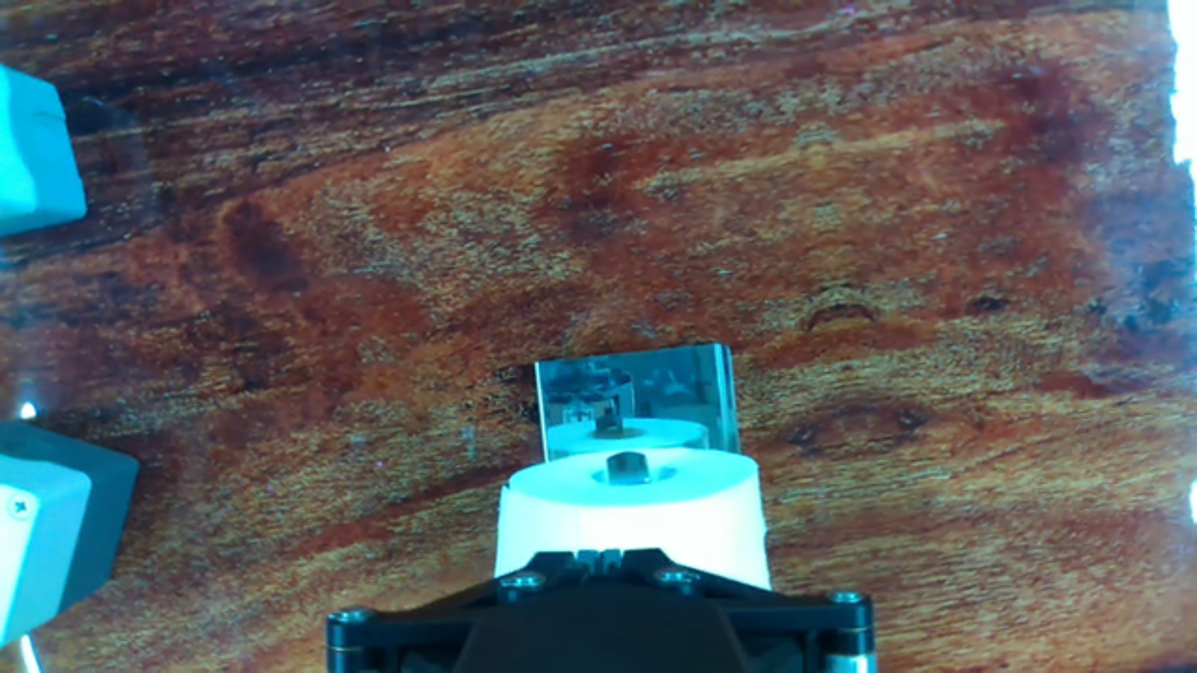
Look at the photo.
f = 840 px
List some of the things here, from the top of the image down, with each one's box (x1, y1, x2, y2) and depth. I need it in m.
1. white plastic block: [0, 65, 86, 236], 0.402 m
2. small rectangular mirror: [537, 344, 741, 460], 0.439 m

